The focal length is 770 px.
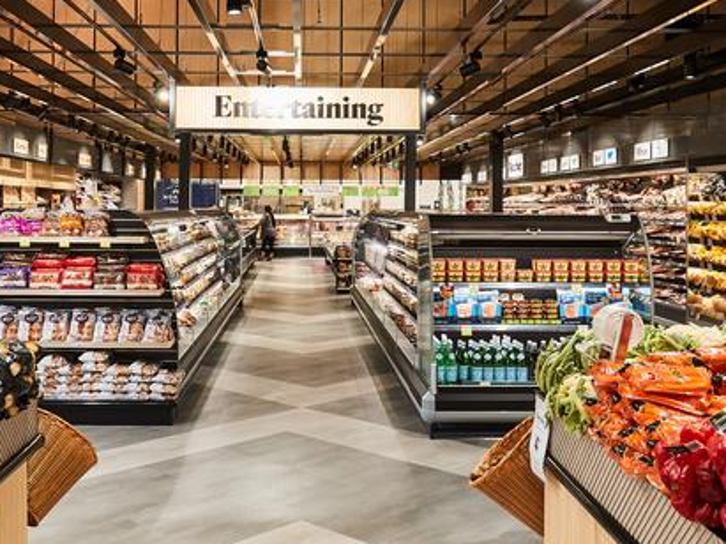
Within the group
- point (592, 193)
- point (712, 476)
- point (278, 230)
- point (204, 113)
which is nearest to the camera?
point (712, 476)

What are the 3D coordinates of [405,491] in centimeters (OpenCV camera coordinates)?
(27, 140, 493)

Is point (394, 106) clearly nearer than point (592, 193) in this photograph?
Yes

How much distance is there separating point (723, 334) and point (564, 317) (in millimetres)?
3432

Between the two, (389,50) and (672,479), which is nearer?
(672,479)

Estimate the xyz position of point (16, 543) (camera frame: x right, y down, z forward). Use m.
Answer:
(-1.44, 1.13, 3.14)

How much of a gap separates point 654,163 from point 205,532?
10.4 meters

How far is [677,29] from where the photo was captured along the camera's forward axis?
27.4 ft

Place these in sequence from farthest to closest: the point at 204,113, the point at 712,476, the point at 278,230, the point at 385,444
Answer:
the point at 278,230, the point at 204,113, the point at 385,444, the point at 712,476

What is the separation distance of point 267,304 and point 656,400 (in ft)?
40.4

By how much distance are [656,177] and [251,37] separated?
7.44 meters

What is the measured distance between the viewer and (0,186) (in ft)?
49.7

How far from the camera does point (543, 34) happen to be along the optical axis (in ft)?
26.6

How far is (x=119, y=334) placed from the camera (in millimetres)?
6524

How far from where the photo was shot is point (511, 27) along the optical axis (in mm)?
12211

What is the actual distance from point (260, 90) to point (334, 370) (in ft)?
10.6

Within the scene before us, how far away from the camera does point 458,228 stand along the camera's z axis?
20.6ft

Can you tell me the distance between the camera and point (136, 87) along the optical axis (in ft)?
37.9

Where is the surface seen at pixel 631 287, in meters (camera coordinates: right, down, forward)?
(2.28, 0.13, 6.65)

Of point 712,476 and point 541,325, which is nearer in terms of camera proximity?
point 712,476

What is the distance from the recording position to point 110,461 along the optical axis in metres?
5.39

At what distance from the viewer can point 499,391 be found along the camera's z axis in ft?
20.3

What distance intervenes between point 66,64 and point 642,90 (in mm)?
10196
